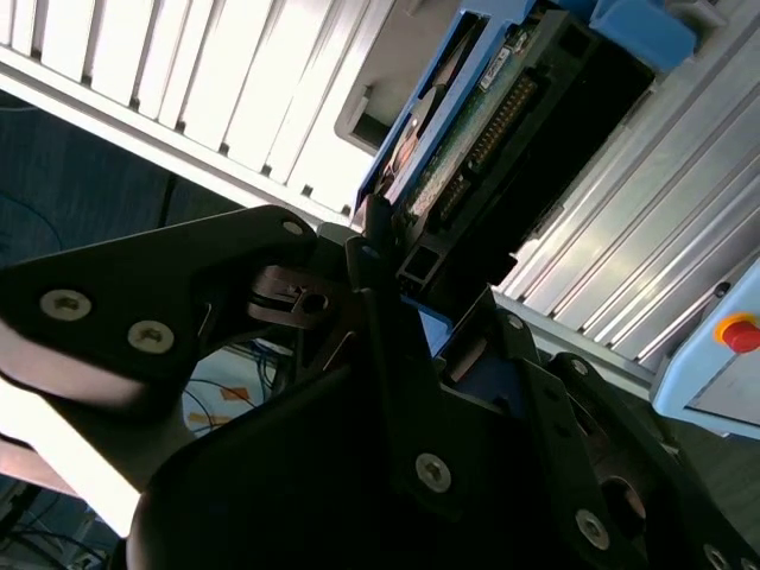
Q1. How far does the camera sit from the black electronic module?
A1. 0.106 m.

